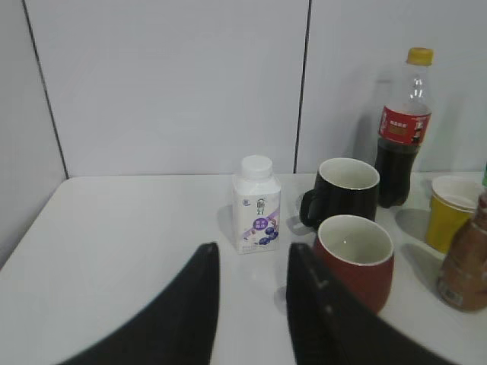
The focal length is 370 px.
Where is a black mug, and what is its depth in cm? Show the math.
Position in the image: (345, 189)
Edge pixels: (306, 193), (377, 193)
Apparent size = 377 − 306 = 71 px
Real size ≈ 9.4 cm
Depth = focal length × real size ÷ apparent size = 370 × 9.4 ÷ 71 = 49.0 cm
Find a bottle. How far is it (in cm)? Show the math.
Position in the image: (406, 114)
Edge pixels: (380, 204), (425, 48)
Apparent size = √((425 − 380)² + (204 − 48)²) = 162 px
Real size ≈ 23.1 cm
Depth = focal length × real size ÷ apparent size = 370 × 23.1 ÷ 162 = 52.8 cm
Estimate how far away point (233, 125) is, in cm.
62.1
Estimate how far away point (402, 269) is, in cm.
47.3
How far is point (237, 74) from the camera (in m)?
0.579
